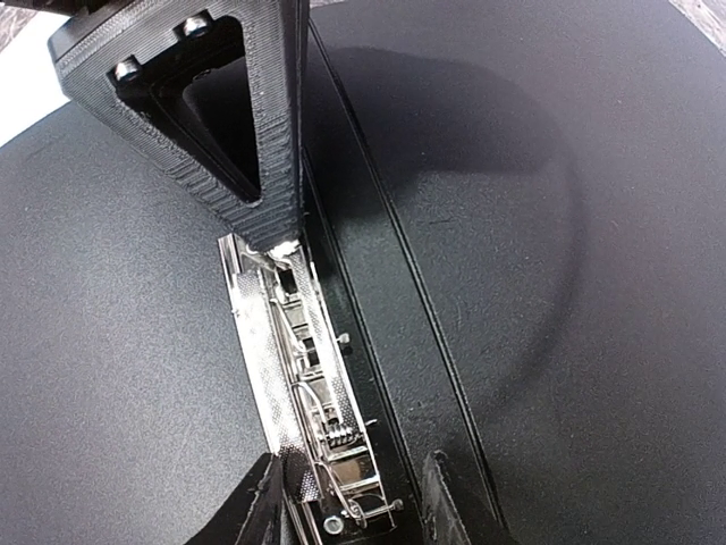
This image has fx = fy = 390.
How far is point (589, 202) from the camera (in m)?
0.12
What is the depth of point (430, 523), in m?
0.09
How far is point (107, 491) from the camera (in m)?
0.10
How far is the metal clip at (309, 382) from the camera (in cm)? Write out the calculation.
True size ≈ 2.7 cm
Endpoints: (256, 402), (345, 369)
Apparent size = √((345 - 256)² + (402 - 369)²) = 95 px
Depth = focal length · true size / apparent size = 390 · 2.7 / 95 = 11.1 cm
